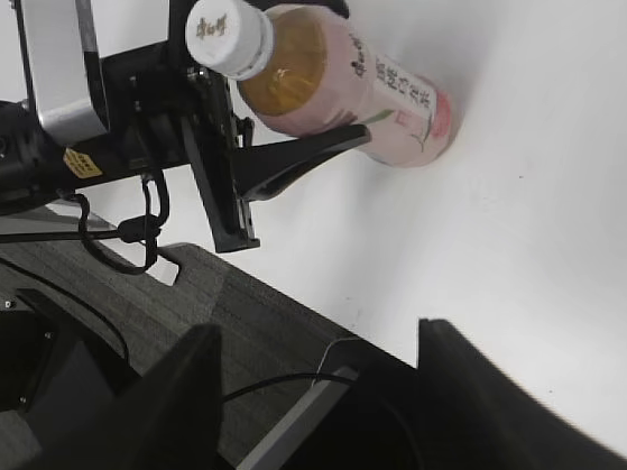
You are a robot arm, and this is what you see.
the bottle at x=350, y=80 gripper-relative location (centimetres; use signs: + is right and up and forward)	2.0, 3.4, 19.6
